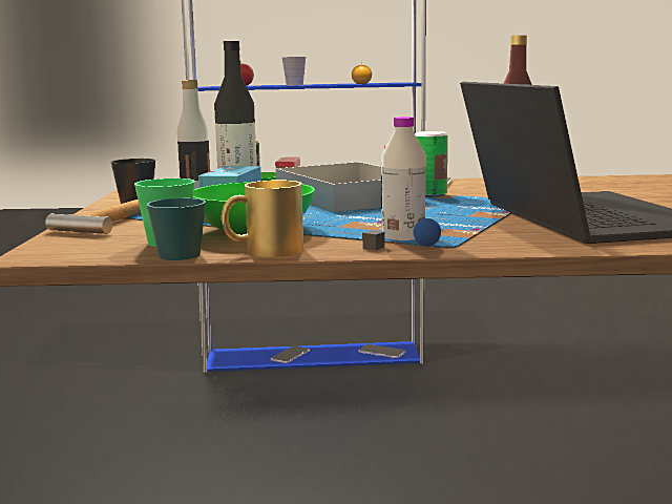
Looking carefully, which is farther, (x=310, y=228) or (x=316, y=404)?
(x=316, y=404)

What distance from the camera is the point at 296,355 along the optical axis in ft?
9.344

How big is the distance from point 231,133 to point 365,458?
3.350ft

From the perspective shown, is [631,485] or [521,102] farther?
[631,485]

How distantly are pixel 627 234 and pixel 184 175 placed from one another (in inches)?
32.87

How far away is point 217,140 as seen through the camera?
5.049 ft

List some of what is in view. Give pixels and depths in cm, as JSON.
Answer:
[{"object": "can", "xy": [435, 162], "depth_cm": 155.4}, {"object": "bottle", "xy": [192, 135], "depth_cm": 155.4}, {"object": "cup", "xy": [131, 175], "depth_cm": 149.8}]

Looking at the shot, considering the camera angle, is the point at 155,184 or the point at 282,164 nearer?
the point at 155,184

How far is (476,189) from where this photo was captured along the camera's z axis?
65.86 inches

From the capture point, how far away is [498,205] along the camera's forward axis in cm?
144.7

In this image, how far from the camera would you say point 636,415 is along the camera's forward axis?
92.92 inches

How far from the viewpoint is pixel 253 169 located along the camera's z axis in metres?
1.473

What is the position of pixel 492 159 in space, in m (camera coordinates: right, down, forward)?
(0.271, -0.160, 1.396)

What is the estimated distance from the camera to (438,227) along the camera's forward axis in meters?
1.143

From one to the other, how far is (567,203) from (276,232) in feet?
1.381

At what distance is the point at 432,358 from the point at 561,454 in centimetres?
76.7

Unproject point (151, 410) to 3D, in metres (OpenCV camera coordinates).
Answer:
(-0.561, 0.480, 2.462)

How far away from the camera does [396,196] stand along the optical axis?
3.891 ft
